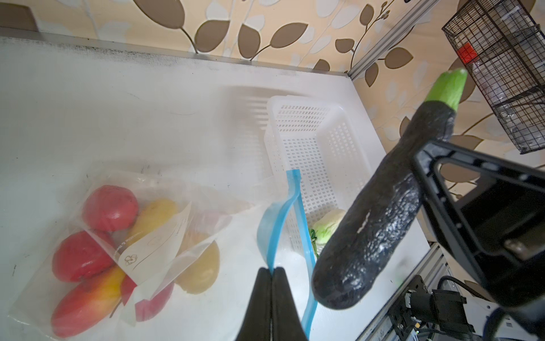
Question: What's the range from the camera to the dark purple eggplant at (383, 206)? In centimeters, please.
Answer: about 12.2 cm

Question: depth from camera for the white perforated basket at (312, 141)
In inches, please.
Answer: about 22.2 in

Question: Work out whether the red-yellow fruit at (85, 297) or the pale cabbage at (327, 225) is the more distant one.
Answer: the pale cabbage

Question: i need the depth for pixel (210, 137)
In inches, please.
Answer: about 16.4 in

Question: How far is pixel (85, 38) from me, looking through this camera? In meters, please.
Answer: about 0.372 m

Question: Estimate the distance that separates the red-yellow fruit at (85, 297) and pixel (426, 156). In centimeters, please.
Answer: about 36.3 cm

